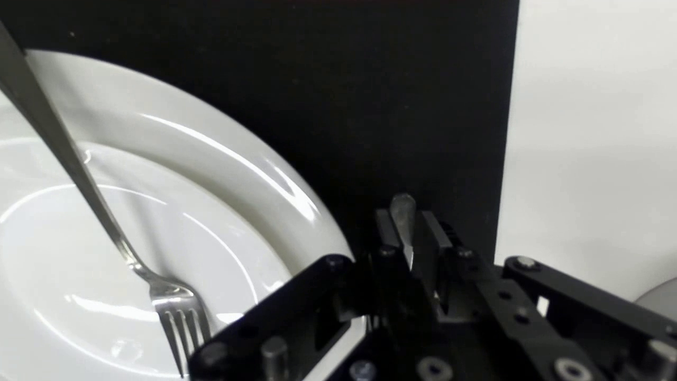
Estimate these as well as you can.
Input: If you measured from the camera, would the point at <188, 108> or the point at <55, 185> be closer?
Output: the point at <188, 108>
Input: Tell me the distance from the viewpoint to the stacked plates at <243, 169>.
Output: 15.0 centimeters
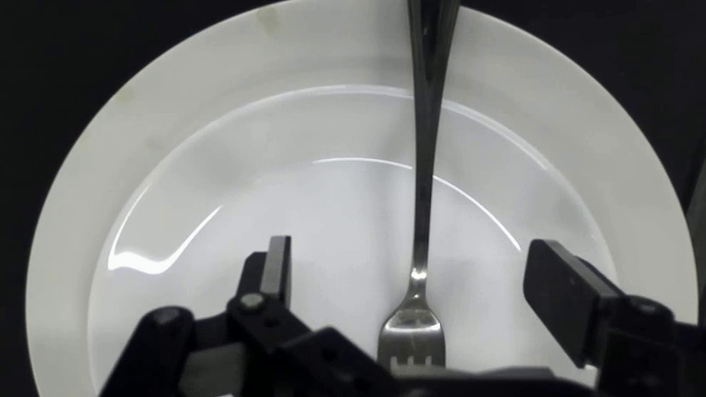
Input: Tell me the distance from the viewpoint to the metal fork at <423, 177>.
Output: 18.4 centimeters
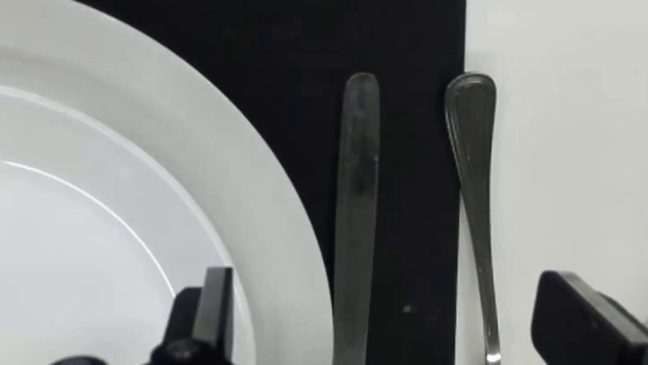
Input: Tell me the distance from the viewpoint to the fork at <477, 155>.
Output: 24.4 centimeters
